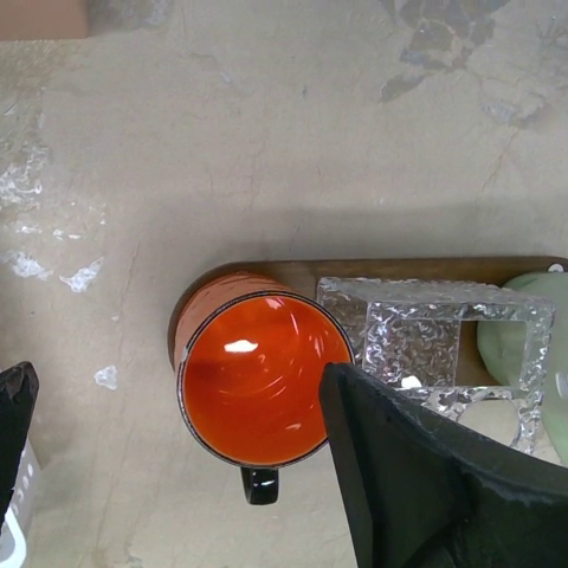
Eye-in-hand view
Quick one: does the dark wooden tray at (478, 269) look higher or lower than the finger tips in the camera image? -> higher
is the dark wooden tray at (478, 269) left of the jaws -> no
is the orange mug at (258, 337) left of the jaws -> no
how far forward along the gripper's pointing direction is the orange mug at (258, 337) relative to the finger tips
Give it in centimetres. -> ~11.2 cm
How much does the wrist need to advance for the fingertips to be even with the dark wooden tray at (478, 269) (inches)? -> ~6.2 in
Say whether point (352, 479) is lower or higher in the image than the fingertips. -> lower
